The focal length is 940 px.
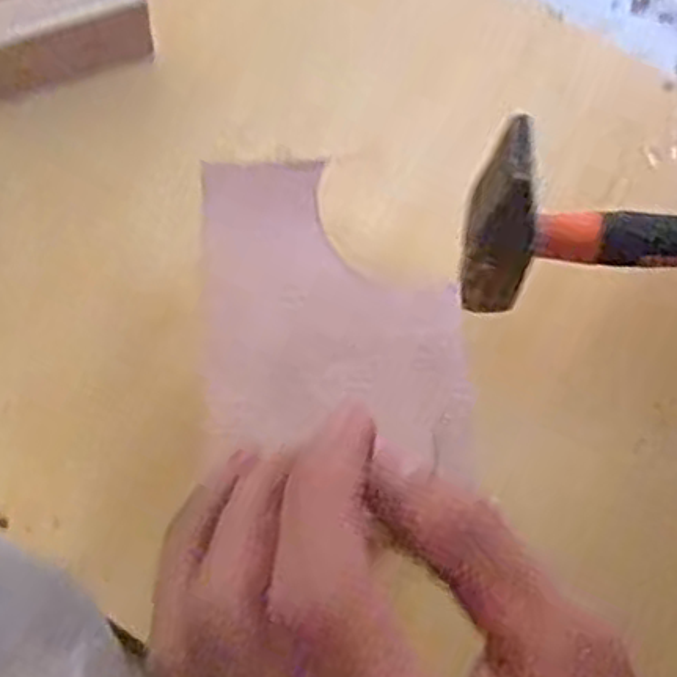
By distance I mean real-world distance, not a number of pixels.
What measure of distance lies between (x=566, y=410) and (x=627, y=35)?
28.4 centimetres

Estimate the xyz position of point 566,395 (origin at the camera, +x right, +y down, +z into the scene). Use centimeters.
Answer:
(8.9, 2.2, 38.0)

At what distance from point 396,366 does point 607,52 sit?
21.3 centimetres

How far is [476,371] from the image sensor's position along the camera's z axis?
37.9 centimetres

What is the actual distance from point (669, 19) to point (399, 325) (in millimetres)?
385

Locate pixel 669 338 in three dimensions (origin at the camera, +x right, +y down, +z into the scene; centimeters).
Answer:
(12.9, 0.0, 38.1)

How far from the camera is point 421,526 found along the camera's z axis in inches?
7.74

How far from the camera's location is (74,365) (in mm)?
339

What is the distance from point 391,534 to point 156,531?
14.7 cm

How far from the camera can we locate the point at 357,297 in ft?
0.871

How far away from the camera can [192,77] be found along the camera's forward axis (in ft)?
1.248

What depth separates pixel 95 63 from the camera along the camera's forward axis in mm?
370

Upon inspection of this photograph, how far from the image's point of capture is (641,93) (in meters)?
0.401

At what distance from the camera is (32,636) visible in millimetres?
285

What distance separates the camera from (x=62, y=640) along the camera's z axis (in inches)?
11.40

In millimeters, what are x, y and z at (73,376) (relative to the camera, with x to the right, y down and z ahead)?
(-98, 14, 338)

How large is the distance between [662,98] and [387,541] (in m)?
0.277
